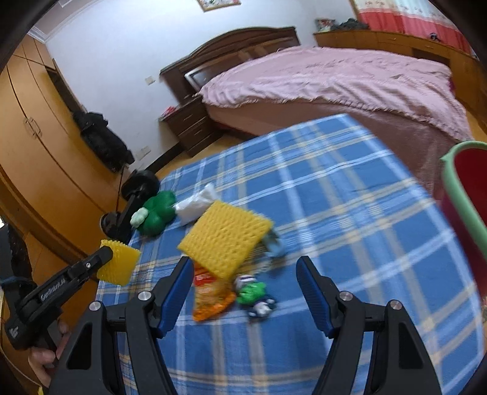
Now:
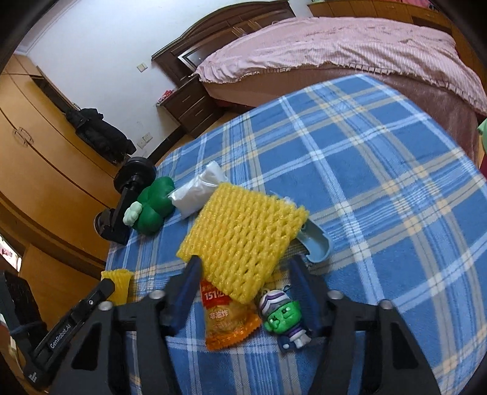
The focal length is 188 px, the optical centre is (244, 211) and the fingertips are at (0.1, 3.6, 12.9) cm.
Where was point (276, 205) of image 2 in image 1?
[251, 216]
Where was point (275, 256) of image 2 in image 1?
[246, 249]
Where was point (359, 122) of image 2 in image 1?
[327, 159]
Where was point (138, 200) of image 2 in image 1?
[145, 207]
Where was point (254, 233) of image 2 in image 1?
[234, 234]
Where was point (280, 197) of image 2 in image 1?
[256, 212]
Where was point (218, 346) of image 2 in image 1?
[202, 318]
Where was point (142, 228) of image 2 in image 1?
[147, 230]
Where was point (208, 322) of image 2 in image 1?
[197, 297]
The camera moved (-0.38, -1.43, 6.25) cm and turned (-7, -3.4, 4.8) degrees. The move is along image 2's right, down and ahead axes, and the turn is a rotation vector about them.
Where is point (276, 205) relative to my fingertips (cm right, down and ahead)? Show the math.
In image 1: (251, 216)
Lens distortion: small
With the camera's turn undone = (251, 216) rotated by (7, 3.4, -4.8) degrees = (262, 192)
Disparity in x = 262 - 276 = -14 px
Pixels from centre = 262 - 244 = 18 px
Depth = (focal length * move right - pixels from centre * move ahead) / disparity = (188 * (-0.38) - 18 * 6.25) / (-14) = (-71.44 - 112.5) / (-14) = -183.94 / (-14) = 13.1 cm
Right of the camera = (x - centre x) * depth / focal length = (276 - 244) * 13.1 / 188 = 2.2 cm
Down from the camera = (y - centre y) * depth / focal length = (205 - 211) * 13.1 / 188 = -0.4 cm
Offset = (right, down, depth) - fingertips = (2.2, -0.4, 13.1) - (0.1, 3.6, 12.9) = (2.1, -4.0, 0.2) cm
Between the fingers? no
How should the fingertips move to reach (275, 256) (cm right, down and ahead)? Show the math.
In image 1: (246, 249)
Lens distortion: small
With the camera's turn undone = (246, 249) rotated by (7, 3.4, -4.8) degrees = (259, 225)
Disparity in y = 225 - 256 = -31 px
Pixels from centre = 225 - 211 = 14 px
Depth = (focal length * move down - pixels from centre * move ahead) / disparity = (188 * (-1.43) - 14 * 6.25) / (-31) = (-268.84 - 87.5) / (-31) = -356.34 / (-31) = 11.5 cm
Right of the camera: about 2.0 cm
Down from the camera: about 2.9 cm
Offset = (right, down, depth) - fingertips = (2.0, 2.9, 11.5) - (0.1, 3.6, 12.9) = (1.9, -0.7, -1.4) cm
Between the fingers? maybe
